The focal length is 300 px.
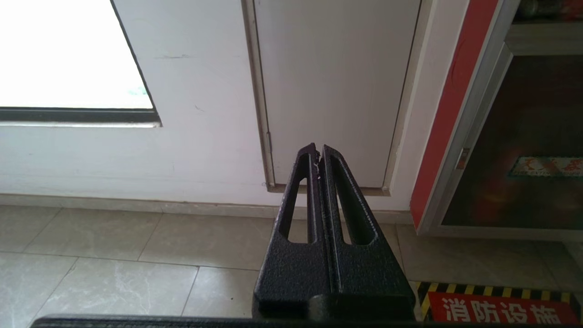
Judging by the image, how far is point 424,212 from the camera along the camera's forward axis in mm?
1134

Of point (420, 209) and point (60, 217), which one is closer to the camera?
point (420, 209)

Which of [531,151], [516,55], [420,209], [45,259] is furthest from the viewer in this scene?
[45,259]

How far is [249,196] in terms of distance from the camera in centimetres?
143.6

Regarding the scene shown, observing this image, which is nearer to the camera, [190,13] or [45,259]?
[190,13]

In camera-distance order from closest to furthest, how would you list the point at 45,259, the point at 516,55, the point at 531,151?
the point at 516,55
the point at 531,151
the point at 45,259

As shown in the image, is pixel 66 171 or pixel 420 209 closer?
pixel 420 209

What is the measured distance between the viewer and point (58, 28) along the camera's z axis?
1065mm

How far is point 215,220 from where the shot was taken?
1.503 m

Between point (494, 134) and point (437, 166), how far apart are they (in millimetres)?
197

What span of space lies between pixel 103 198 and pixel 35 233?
1.157ft

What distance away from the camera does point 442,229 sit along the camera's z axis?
1.175 meters

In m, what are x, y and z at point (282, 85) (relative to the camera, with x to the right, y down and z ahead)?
(-0.034, -0.292, 1.082)

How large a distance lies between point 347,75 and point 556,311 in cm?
117.8

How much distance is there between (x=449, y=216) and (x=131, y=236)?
1.435 m

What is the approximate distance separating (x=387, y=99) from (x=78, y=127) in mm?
1271

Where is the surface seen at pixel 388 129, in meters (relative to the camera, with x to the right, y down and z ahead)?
(0.376, -0.141, 1.158)

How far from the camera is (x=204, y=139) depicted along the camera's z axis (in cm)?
123.7

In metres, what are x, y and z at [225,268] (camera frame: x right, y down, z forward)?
(-0.290, 0.452, 1.307)

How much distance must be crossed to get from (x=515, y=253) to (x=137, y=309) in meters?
1.607

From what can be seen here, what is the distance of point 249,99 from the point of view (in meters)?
1.099

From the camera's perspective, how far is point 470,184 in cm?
102.0

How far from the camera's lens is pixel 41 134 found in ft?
4.310
